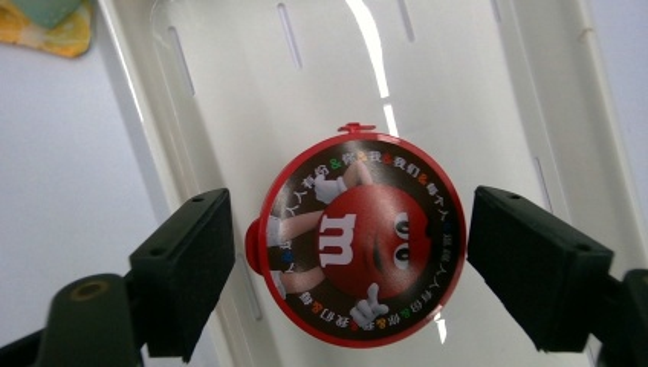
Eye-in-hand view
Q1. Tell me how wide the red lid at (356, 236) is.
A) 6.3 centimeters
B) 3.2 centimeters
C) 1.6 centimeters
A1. A

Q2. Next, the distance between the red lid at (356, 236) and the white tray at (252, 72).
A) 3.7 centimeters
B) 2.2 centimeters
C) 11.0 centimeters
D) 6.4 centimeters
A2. C

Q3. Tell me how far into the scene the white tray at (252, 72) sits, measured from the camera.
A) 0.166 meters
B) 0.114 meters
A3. A

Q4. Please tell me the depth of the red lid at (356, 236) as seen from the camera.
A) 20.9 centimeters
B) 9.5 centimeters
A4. B

